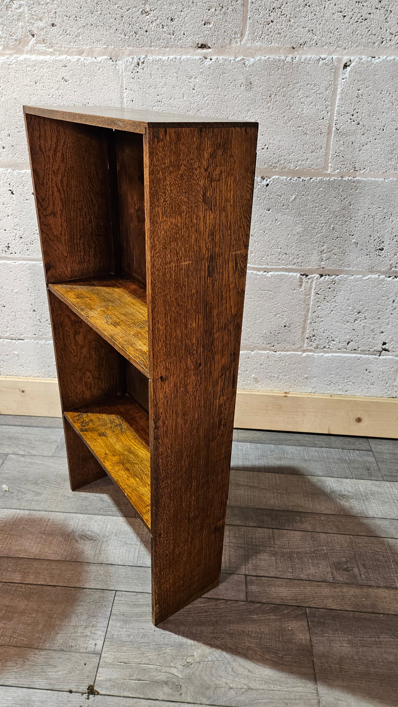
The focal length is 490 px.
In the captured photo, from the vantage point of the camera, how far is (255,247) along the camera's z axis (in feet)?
5.34

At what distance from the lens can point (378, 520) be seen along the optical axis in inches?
60.6

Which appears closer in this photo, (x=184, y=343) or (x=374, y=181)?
(x=184, y=343)

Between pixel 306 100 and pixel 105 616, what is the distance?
1517mm

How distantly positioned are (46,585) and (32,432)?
2.37ft

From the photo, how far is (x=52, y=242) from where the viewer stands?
4.27 ft

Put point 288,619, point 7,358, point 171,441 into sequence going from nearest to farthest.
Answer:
point 171,441 < point 288,619 < point 7,358

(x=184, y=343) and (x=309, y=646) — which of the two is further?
(x=309, y=646)

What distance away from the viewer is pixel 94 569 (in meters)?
1.34

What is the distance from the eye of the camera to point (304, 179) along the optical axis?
60.2 inches

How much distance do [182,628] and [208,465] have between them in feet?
1.44

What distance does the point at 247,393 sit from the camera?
1.87 metres

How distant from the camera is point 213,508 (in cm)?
118

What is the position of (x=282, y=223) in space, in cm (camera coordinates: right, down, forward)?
(27, -42, 159)

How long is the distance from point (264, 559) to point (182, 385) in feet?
2.35

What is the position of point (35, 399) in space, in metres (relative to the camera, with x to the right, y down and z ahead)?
(-0.66, 0.19, 1.97)

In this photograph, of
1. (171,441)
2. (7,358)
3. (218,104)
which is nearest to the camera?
(171,441)

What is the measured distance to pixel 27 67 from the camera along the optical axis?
148 cm

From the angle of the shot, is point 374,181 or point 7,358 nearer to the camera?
point 374,181

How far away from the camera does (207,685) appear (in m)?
1.08

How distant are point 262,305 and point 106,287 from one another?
0.61 metres

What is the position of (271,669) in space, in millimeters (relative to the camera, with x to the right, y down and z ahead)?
(165, 722, 1114)
